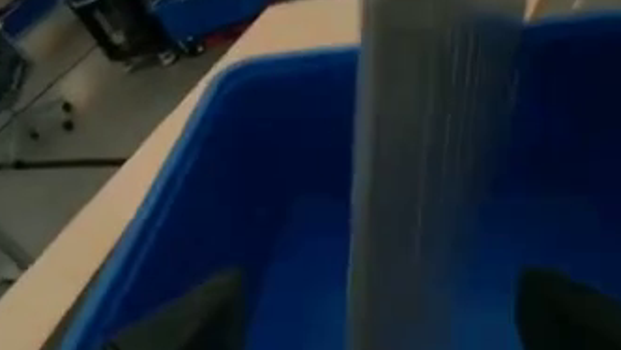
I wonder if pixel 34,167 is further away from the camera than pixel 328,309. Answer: yep
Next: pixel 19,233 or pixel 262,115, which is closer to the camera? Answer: pixel 262,115
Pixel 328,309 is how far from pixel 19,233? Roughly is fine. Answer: around 2.8 metres
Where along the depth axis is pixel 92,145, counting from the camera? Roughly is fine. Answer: around 3.4 metres
